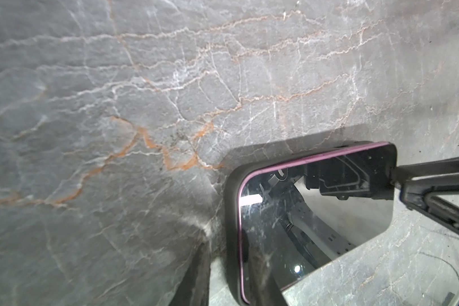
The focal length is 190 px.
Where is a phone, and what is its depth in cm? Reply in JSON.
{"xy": [309, 204], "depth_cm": 11.8}
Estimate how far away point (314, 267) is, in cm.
12.3
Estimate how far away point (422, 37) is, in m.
0.223
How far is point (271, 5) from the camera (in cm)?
11.3
